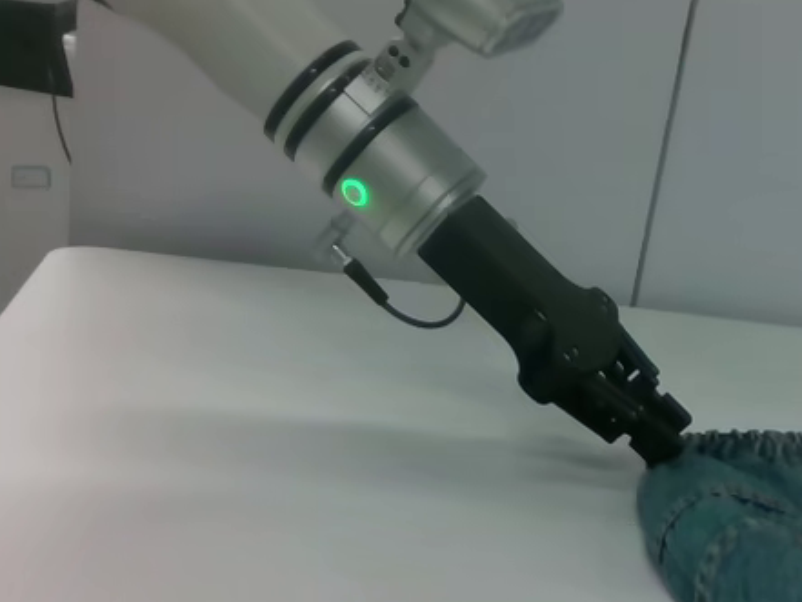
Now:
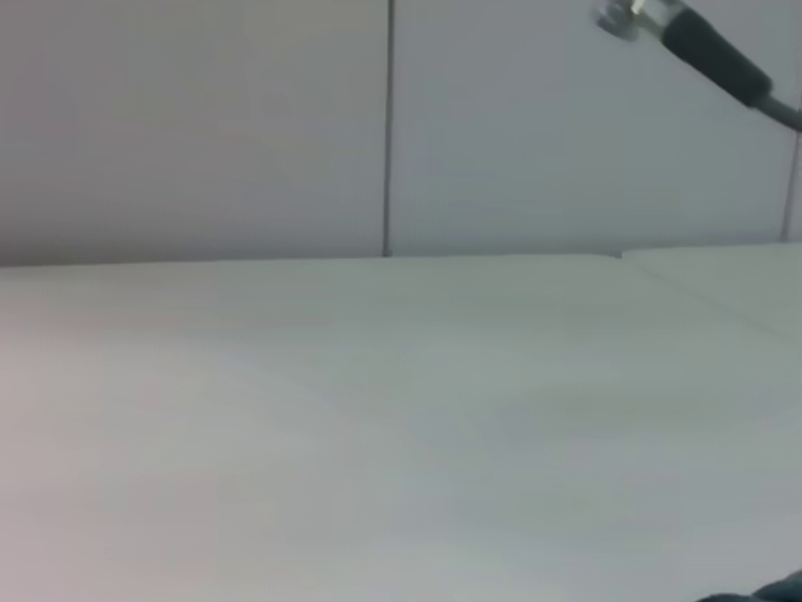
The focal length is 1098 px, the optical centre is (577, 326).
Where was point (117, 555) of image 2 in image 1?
[318, 600]
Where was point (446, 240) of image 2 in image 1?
[697, 298]
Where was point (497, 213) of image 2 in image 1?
[755, 277]
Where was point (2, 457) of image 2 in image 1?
[229, 466]
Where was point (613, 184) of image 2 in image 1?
out of view
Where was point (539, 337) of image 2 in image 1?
[787, 421]
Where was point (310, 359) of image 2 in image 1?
[543, 407]
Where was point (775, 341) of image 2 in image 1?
out of view
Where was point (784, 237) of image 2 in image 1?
out of view
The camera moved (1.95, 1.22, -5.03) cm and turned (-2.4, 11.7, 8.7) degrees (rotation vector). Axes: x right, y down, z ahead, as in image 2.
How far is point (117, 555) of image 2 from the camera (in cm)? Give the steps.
In image 1: (318, 600)
Lens distortion: small
Corrected for the turn = (318, 600) rotated by (2.4, -11.7, -8.7) degrees = (116, 624)
Disparity in y = 624 - 555 = 69 px
Pixels from centre = 624 - 326 = 298 px
Depth = (focal length * move down - pixels from centre * move ahead) / disparity = (1098 * 1.22 - 298 * (-5.03)) / 69 = (1339.56 - (-1498.94)) / 69 = 2838.5 / 69 = 41.1 cm
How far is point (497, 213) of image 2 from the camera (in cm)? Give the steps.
In image 1: (755, 277)
Lens distortion: small
Corrected for the turn = (755, 277) rotated by (2.4, -11.7, -8.7) degrees = (517, 222)
Disparity in x = 517 - 497 = 20 px
Pixels from centre = 517 - 577 = -60 px
Depth = (focal length * move right - pixels from centre * move ahead) / disparity = (1098 * 1.95 - (-60) * (-5.03)) / 20 = (2141.1 - 301.8) / 20 = 1839.3 / 20 = 92.0 cm
